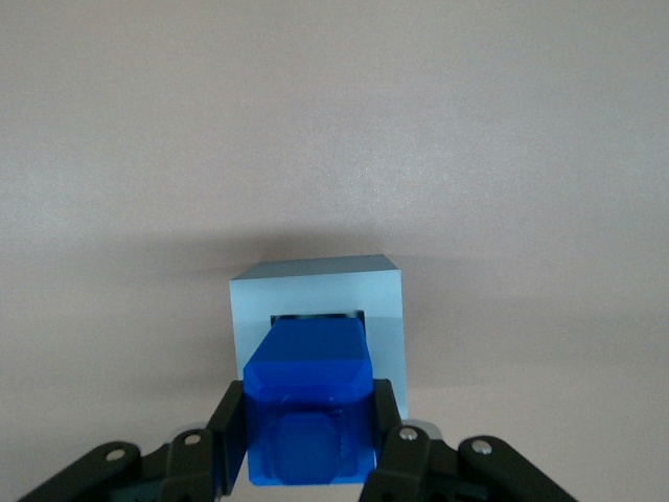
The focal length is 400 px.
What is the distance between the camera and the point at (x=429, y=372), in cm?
Approximately 29.7 centimeters.
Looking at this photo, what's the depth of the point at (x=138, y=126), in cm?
Depth: 27.7 centimeters.
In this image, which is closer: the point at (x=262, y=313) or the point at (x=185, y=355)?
The point at (x=262, y=313) is closer to the camera.
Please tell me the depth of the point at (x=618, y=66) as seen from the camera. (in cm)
The depth is 27.5 centimeters.
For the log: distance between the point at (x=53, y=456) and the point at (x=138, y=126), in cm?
Approximately 25.5 centimeters.
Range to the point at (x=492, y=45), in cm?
Estimated at 27.3 centimeters.
